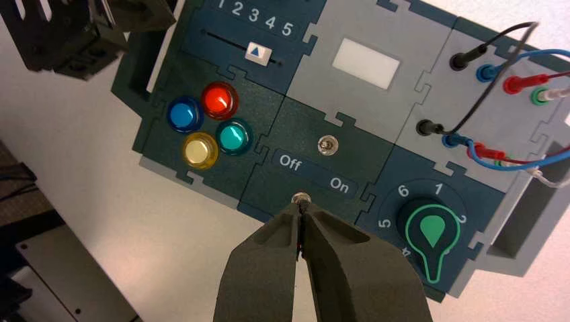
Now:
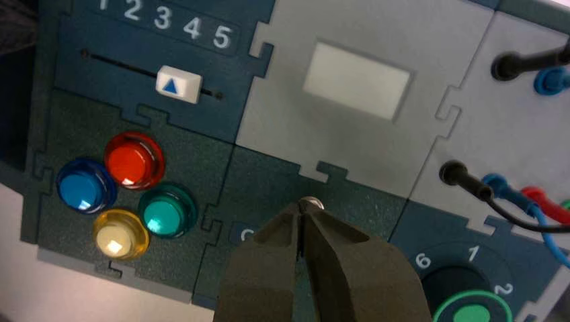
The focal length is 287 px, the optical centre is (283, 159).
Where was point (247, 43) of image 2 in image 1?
[302, 34]
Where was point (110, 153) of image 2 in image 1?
[205, 94]
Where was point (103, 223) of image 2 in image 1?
[191, 140]
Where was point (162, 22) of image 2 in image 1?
[253, 17]
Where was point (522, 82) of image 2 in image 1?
[468, 72]
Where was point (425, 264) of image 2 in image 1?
[404, 194]
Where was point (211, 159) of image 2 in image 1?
[268, 104]
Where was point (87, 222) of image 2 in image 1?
[180, 139]
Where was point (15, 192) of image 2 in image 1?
[138, 115]
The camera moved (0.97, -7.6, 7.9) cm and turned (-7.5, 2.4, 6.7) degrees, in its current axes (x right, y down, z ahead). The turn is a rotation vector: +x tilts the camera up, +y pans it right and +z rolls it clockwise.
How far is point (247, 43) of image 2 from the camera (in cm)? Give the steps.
In image 1: (302, 34)
Lens distortion: small
With the camera's turn undone = (302, 34) rotated by (7.5, -2.4, -6.7) degrees = (273, -14)
Disparity in y = -14 - 43 = -57 px
Pixels from centre = -14 - 159 = -173 px
Depth = (focal length · move down - pixels from centre · move ahead) / disparity = (287 · (-7.6) - (-173) · 7.9) / (-57) = (-2181.2 - (-1366.7)) / (-57) = -814.5 / (-57) = 14.3 cm
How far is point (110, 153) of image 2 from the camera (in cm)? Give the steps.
In image 1: (205, 94)
Lens distortion: small
With the camera's turn undone = (205, 94) rotated by (7.5, -2.4, -6.7) degrees = (179, 63)
Disparity in y = 63 - 153 = -90 px
Pixels from centre = 63 - 159 = -96 px
Depth = (focal length · move down - pixels from centre · move ahead) / disparity = (287 · (-7.6) - (-96) · 7.9) / (-90) = (-2181.2 - (-758.4)) / (-90) = -1422.8 / (-90) = 15.8 cm
